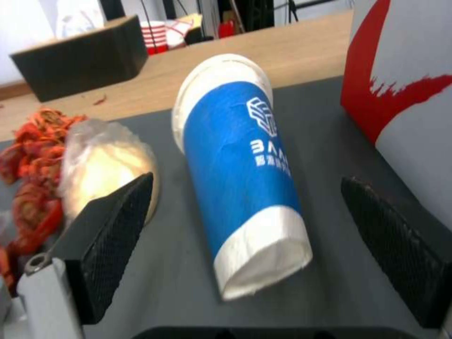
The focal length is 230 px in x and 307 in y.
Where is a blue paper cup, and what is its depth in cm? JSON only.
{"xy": [240, 179], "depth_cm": 13.5}
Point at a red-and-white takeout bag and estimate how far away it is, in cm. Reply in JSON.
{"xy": [405, 94], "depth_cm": 14.3}
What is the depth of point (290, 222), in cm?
12.7
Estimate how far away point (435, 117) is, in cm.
12.3
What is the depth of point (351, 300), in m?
0.140
